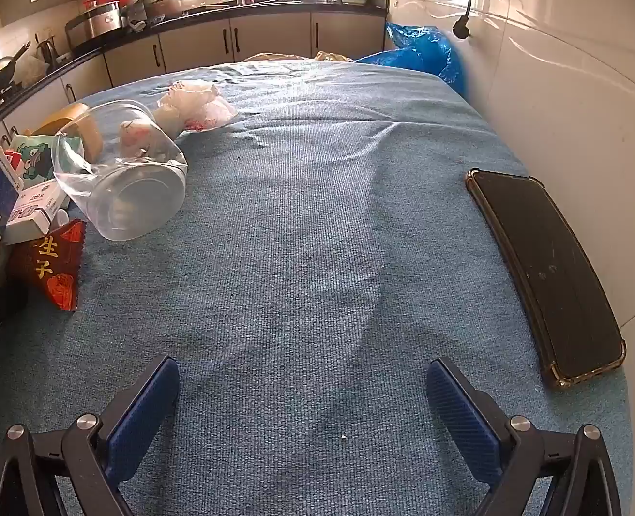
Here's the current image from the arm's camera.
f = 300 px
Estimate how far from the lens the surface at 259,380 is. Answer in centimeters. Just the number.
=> 10.6
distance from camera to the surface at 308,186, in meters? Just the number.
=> 0.181
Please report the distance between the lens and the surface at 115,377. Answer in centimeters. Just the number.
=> 10.0
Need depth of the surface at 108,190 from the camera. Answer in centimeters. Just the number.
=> 11.3
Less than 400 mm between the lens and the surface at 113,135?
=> yes
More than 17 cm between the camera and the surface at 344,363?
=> no
